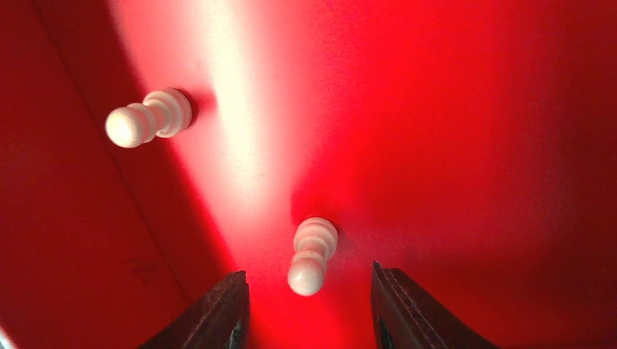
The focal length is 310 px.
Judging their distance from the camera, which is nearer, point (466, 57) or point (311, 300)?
point (466, 57)

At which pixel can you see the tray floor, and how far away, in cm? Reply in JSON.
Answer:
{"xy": [472, 130], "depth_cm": 9.4}

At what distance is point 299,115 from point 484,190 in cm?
6.4

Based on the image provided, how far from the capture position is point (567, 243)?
101 millimetres

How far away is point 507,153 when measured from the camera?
94mm

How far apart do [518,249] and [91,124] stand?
15.7cm

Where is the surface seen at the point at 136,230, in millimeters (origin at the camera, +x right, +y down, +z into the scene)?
(-68, 21, 122)

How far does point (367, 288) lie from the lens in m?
0.122

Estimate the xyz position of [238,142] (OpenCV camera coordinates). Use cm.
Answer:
(-2.5, -1.2, 10.8)

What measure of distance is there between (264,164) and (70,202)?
63 mm

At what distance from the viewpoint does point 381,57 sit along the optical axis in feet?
0.298

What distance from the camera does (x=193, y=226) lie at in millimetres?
125

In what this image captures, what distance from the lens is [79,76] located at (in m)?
0.108

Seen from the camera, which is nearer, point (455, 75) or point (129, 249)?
point (455, 75)

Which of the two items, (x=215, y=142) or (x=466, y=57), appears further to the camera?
(x=215, y=142)

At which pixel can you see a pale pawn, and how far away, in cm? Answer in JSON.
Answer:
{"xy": [312, 255], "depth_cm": 9.6}

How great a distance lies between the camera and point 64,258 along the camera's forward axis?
94 mm

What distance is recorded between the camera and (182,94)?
0.342ft

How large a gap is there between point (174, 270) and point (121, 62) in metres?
0.085
